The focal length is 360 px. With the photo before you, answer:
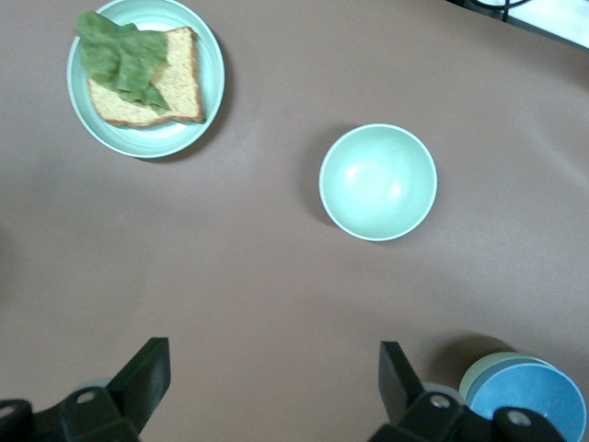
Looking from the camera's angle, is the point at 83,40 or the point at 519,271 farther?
the point at 519,271

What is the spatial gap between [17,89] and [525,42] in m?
0.666

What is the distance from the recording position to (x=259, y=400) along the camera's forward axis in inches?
19.42

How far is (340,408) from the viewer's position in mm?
490

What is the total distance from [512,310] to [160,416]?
505 mm

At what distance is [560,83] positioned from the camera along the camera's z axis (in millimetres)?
448

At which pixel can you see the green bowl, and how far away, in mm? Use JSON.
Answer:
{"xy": [473, 374], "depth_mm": 439}

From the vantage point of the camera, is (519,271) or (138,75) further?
(519,271)

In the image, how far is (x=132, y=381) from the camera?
11.7cm

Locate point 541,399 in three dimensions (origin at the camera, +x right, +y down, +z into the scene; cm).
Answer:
(30.5, 21.7, 44.2)

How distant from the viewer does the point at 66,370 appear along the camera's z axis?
502 millimetres

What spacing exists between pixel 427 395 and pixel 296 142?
15.56 inches

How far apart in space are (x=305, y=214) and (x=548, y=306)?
344 millimetres

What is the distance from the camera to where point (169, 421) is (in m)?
0.500

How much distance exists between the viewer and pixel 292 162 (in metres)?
0.469

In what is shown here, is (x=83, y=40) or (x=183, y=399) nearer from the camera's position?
(x=83, y=40)

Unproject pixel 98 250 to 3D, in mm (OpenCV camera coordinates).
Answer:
(-273, 36, 488)

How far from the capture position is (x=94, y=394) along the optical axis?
105 millimetres

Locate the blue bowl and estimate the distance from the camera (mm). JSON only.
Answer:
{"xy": [534, 401], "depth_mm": 448}
